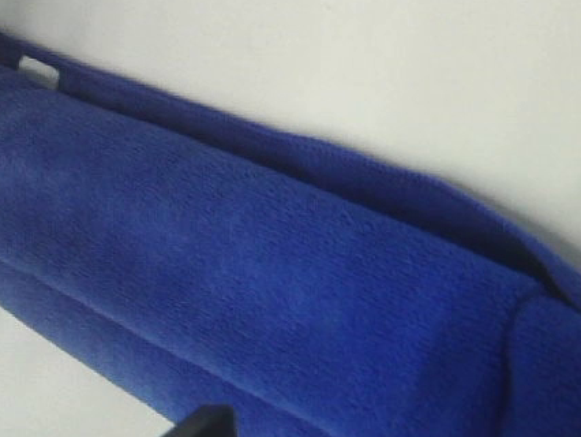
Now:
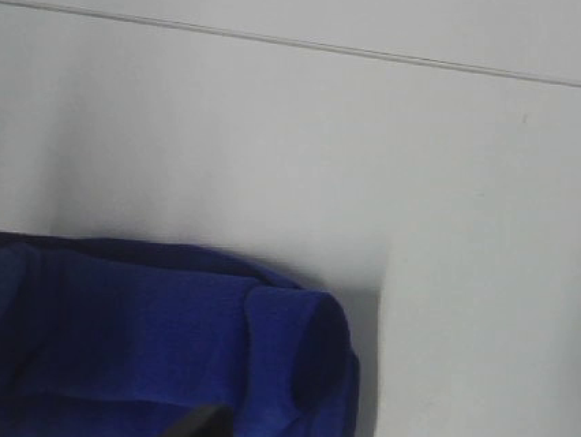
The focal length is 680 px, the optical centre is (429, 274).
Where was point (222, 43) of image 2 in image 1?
out of view
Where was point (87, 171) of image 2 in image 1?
out of view
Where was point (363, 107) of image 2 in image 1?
out of view
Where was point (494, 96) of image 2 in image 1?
out of view
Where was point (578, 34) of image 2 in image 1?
out of view
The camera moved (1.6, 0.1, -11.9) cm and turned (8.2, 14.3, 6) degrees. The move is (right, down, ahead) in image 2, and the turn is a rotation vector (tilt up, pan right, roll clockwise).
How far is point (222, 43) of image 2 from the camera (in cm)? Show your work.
Match in image 1: out of view, so can't triangulate
Depth ≈ 32.2 cm
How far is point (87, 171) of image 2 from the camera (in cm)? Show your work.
Match in image 1: out of view, so can't triangulate
Depth ≈ 32.7 cm
